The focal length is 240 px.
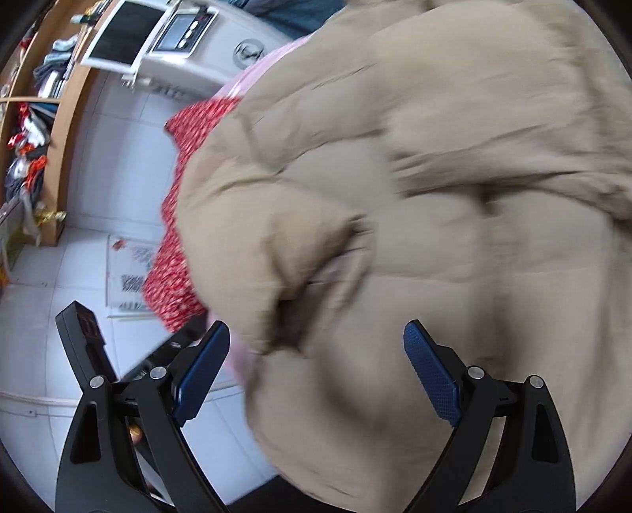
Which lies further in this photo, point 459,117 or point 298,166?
point 298,166

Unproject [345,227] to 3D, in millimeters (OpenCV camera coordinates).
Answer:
(21, -22, 171)

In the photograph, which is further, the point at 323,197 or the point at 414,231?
the point at 323,197

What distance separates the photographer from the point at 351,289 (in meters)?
0.16

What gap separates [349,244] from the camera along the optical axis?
171mm

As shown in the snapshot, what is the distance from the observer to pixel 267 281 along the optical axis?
0.18 metres

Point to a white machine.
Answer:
(189, 43)

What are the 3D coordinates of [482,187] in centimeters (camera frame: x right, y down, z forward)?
(12.1, -5.1, 14.2)

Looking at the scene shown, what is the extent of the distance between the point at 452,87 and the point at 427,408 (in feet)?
0.71

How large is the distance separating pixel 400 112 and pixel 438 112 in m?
0.03

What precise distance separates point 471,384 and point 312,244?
142 millimetres

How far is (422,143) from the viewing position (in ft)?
0.48

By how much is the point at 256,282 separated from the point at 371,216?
0.10 metres

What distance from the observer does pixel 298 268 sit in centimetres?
18.6

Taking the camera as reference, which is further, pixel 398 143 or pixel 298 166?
pixel 298 166

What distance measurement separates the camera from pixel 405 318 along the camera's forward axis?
14.1 cm

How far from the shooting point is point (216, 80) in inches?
26.18

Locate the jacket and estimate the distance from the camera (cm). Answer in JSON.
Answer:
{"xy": [454, 177], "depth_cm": 13.8}

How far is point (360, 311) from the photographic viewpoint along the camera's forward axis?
0.526 feet
